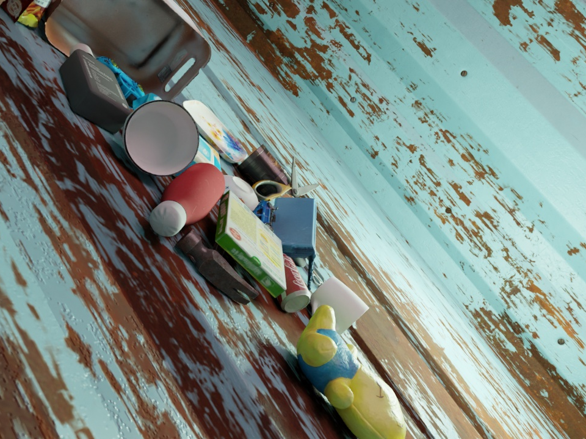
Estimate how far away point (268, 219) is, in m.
1.150
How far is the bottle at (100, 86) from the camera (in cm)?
88.8
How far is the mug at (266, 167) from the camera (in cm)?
132.3
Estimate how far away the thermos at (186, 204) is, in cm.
82.5
